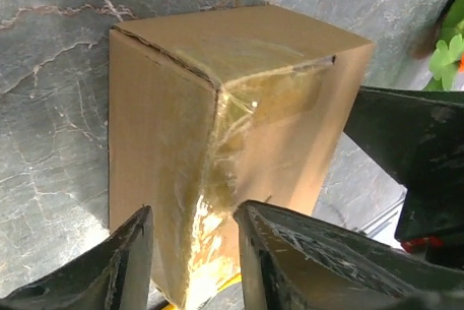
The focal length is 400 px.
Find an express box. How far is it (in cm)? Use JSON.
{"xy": [265, 90], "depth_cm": 13.3}
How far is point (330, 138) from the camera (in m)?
0.199
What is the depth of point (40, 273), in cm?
19.2
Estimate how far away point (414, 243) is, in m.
0.196
